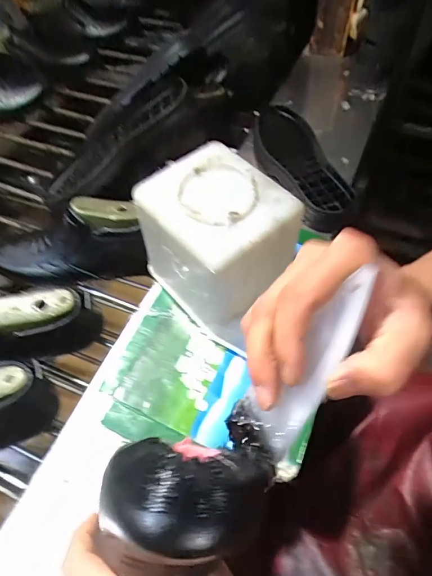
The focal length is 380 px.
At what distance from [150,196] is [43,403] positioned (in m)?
0.30

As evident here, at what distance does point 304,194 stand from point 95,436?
443mm

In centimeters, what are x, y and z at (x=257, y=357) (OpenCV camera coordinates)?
(2.3, 3.9, 21.3)

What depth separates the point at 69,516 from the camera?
1.315ft

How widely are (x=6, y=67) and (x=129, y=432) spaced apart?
3.222 ft

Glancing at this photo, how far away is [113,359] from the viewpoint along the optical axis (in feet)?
1.58

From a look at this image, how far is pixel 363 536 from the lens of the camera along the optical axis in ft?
1.53

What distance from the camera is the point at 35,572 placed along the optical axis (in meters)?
0.38

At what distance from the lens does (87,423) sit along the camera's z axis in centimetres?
44.2

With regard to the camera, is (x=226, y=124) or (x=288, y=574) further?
(x=226, y=124)

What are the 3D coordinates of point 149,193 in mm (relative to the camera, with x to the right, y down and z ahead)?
(-71, -101, 407)

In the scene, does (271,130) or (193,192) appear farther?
(271,130)

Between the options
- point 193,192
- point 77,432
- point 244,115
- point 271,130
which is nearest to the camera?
point 193,192

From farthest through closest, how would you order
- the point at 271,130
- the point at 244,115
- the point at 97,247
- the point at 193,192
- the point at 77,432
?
the point at 244,115
the point at 271,130
the point at 97,247
the point at 77,432
the point at 193,192

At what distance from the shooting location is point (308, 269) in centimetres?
22.0

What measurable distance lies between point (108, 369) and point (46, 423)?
11.5 centimetres

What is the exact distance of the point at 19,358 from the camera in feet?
1.68

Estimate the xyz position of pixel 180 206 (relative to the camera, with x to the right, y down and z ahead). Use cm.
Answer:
(-3.6, -8.4, 38.9)

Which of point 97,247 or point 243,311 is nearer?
point 243,311

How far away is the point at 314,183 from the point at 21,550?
0.61m

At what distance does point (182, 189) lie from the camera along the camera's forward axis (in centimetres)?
40.1

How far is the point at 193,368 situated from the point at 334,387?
0.945ft

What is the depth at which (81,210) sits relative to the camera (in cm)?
52.9
